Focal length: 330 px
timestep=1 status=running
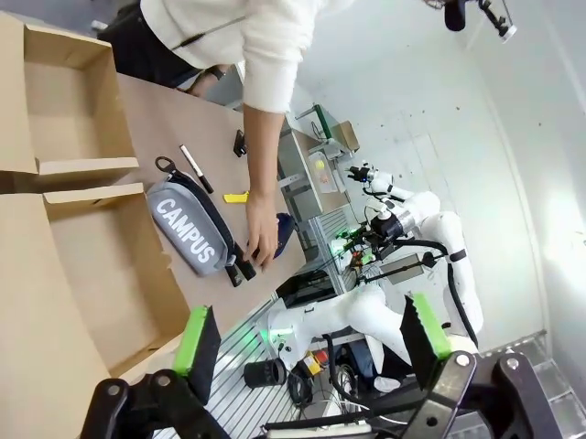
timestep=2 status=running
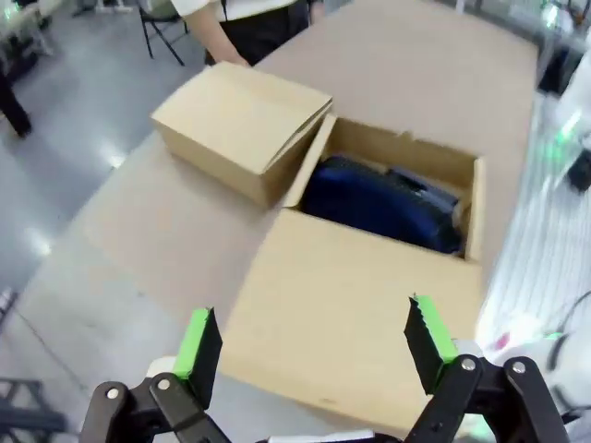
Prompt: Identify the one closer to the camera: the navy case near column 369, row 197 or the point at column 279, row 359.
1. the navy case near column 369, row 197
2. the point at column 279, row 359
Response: 2

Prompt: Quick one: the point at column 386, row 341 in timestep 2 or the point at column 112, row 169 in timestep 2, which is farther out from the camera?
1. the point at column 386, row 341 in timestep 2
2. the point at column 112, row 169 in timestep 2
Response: 2

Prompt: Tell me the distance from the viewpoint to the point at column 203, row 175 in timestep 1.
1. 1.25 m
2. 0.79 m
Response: 2

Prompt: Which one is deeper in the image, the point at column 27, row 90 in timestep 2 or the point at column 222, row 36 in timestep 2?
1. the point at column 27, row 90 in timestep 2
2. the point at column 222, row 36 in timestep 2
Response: 1

